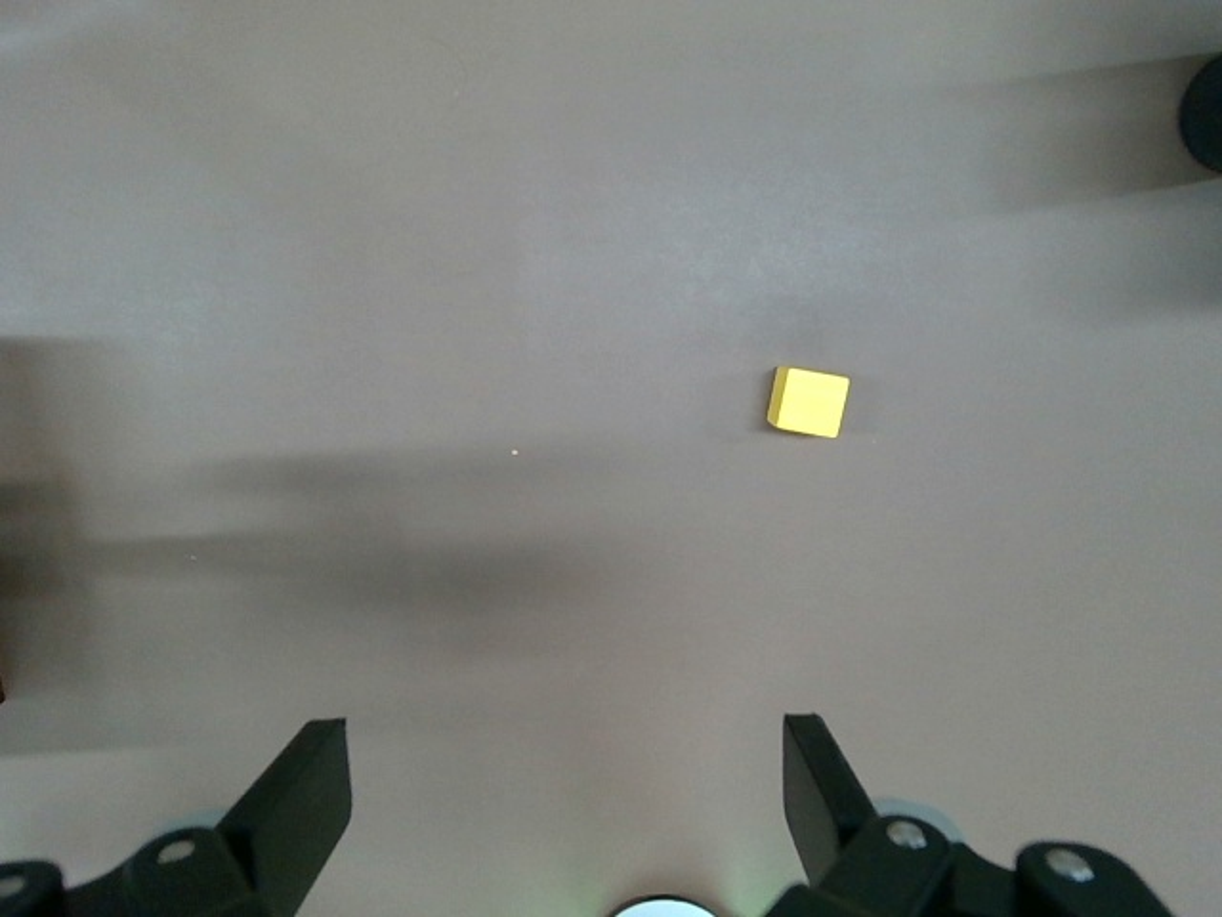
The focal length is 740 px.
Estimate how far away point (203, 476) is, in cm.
66.1
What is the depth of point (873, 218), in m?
0.607
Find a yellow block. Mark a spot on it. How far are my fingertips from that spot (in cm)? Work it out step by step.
Where the fingertips would meet: pixel (567, 730), depth ≈ 16.4 cm
Yellow block: pixel (808, 400), depth ≈ 58.8 cm
Forward = object depth - fingertip depth = 58.8 - 16.4 = 42.4 cm
Right of the fingertips ≈ 16.4 cm
Down from the fingertips ≈ -10.9 cm
Distance = √(forward² + right² + down²) = √(42.4² + 16.4² + (-10.9)²) = 46.7 cm
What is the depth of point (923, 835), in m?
0.102
